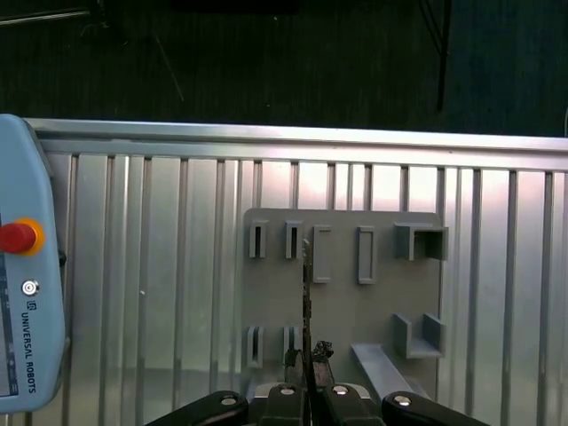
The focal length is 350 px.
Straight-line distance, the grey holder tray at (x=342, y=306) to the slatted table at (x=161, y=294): 19.3cm.
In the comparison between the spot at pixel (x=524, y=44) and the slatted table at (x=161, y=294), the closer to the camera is the slatted table at (x=161, y=294).
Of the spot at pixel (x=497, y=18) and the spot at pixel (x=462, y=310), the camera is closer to the spot at pixel (x=462, y=310).
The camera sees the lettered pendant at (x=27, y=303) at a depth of 33.9cm.
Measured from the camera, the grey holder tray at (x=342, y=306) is 37.0cm away.
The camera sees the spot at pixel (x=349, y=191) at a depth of 37.9cm.
